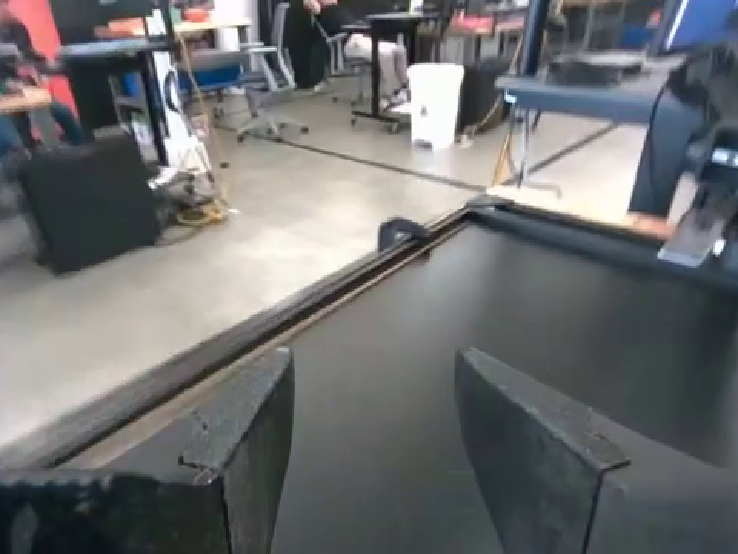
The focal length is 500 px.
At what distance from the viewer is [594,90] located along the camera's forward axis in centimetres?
108.9

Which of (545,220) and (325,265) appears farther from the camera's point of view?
(325,265)

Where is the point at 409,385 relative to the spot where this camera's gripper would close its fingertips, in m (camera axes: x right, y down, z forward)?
(0.038, 0.087, 0.387)

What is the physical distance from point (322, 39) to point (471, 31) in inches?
53.90

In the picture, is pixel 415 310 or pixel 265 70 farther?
pixel 265 70

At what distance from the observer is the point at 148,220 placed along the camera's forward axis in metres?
2.72

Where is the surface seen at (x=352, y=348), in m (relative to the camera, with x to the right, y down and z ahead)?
(-0.019, 0.079, 0.548)

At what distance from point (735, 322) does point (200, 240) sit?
2649 mm

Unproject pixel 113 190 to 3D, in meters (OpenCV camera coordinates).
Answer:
(-1.341, -0.455, 2.505)

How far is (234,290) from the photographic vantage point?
7.724ft

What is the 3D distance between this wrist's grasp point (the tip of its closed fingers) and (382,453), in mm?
342

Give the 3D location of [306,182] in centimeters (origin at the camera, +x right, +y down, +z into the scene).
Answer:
(-45.6, -68.2, 358.8)

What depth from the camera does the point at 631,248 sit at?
2.343 feet

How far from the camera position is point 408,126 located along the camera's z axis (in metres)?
4.72

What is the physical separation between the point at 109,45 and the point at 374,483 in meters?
3.26

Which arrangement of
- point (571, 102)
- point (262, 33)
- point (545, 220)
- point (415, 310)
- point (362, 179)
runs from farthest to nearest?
point (262, 33) > point (362, 179) > point (571, 102) > point (545, 220) > point (415, 310)

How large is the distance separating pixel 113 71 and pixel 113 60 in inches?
2.68

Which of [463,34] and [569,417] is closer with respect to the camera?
[569,417]

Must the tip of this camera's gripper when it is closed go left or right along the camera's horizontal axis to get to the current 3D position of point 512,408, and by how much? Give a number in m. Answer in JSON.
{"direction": "right", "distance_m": 0.021}

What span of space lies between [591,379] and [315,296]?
0.32 metres

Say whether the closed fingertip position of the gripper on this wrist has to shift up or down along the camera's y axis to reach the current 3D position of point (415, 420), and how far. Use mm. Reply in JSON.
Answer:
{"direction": "down", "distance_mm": 111}

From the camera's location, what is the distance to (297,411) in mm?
468

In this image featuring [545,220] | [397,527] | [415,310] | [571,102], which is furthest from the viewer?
[571,102]

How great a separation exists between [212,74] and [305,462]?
4573 millimetres

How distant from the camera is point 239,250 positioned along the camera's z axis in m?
2.71

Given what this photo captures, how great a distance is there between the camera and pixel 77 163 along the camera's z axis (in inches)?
91.79

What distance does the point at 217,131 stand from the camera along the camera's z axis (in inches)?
189.76
